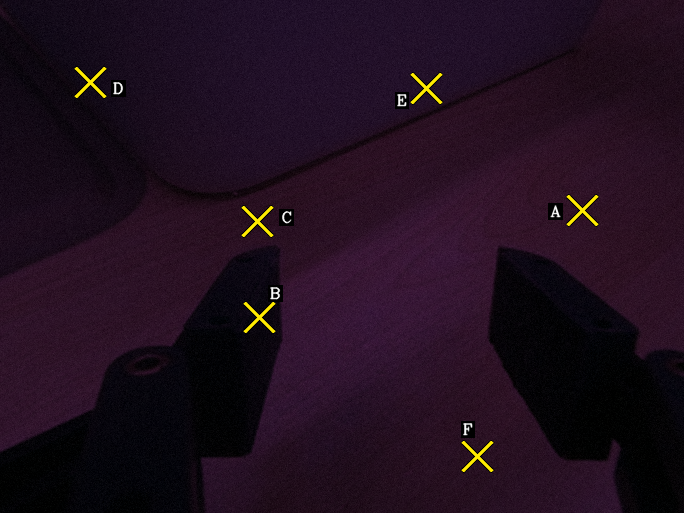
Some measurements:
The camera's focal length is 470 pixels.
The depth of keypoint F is twelve centimetres.
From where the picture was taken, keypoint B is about eight centimetres away.
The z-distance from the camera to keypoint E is twenty-one centimetres.
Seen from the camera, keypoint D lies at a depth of seventeen centimetres.
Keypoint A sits nineteen centimetres from the camera.
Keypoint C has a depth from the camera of seventeen centimetres.
